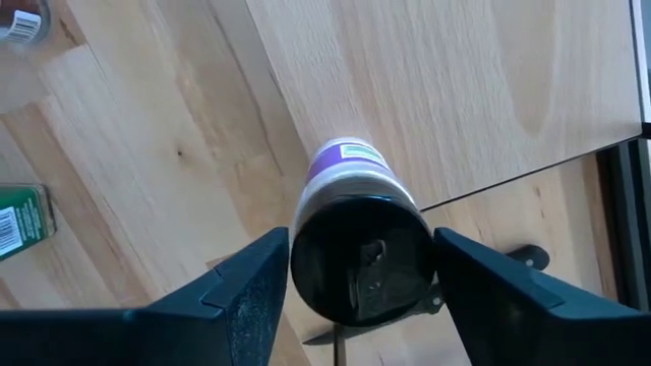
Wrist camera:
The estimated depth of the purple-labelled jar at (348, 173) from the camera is 4.6 inches.
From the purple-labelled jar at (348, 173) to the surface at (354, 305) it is 1.7 inches.
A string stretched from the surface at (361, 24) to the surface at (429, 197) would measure 4.3 inches.
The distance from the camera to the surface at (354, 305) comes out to 3.9 inches.
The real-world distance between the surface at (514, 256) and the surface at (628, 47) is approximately 6.2 inches.
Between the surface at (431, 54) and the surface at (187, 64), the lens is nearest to the surface at (431, 54).
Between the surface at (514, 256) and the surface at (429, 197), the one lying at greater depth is the surface at (514, 256).
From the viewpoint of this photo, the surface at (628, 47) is 7.3 inches away.
